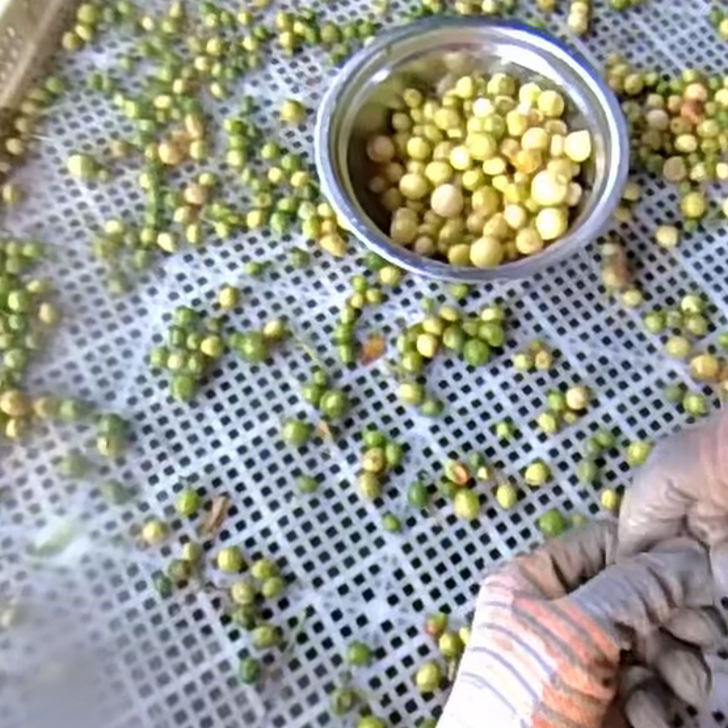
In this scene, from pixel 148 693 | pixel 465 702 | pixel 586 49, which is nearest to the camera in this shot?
pixel 465 702

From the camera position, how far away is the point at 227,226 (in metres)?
0.511

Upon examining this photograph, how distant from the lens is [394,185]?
0.489 metres

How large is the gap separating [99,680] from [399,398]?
0.177 metres

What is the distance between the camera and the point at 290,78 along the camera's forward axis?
0.546 m

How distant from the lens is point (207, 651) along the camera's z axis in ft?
1.409

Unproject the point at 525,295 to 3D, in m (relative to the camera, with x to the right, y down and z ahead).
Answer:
(0.084, -0.036, 0.488)

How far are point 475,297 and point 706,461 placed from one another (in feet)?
0.671

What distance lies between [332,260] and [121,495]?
0.155 meters

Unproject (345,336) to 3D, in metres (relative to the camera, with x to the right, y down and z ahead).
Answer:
(-0.009, -0.015, 0.484)

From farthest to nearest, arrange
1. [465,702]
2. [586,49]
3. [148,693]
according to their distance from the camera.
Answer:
[586,49] > [148,693] > [465,702]

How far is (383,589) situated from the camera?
43.4 centimetres

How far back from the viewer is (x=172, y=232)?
0.510 m

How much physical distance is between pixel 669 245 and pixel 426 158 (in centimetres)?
13.8

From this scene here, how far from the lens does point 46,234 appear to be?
1.696ft

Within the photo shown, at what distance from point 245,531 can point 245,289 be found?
12.6 centimetres

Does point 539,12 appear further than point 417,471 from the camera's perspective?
Yes

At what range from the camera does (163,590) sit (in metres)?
0.441

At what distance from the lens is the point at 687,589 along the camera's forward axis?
1.072 ft

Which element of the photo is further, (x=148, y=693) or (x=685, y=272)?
(x=685, y=272)

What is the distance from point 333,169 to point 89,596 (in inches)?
8.79

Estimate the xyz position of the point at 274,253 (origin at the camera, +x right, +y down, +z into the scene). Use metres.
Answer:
(-0.046, -0.059, 0.507)
